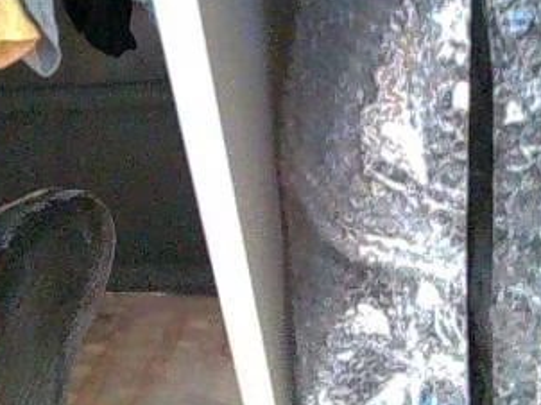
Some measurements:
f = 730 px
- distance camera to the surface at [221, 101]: 12.4 in
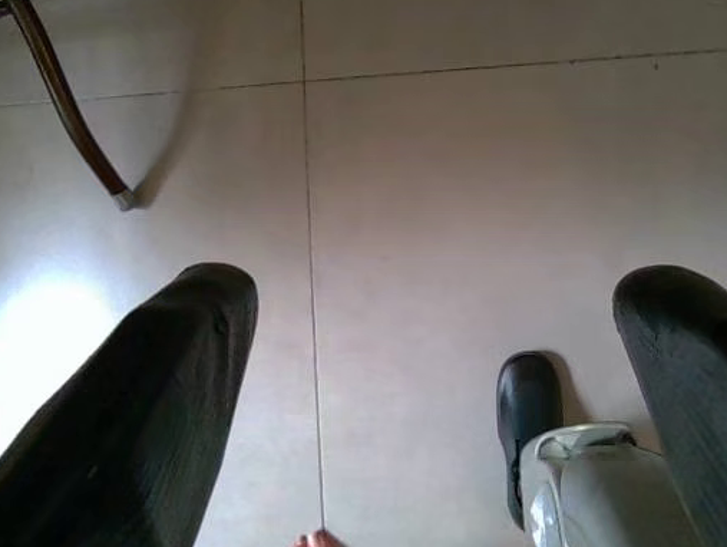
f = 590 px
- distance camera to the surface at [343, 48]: 24.8 in
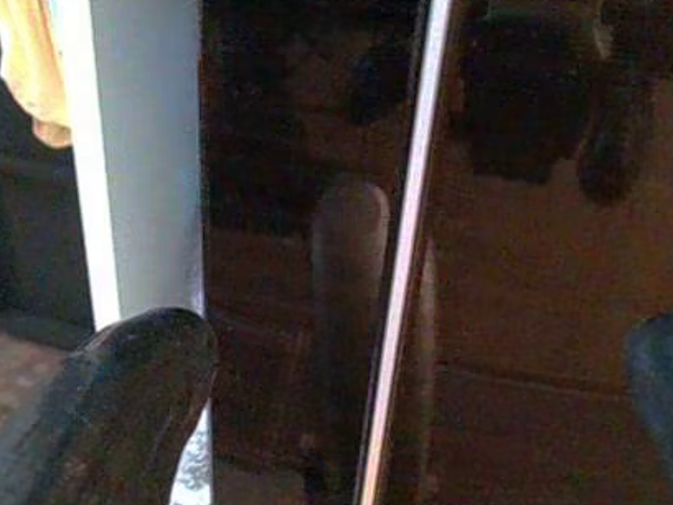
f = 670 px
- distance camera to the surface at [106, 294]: 15.6 in
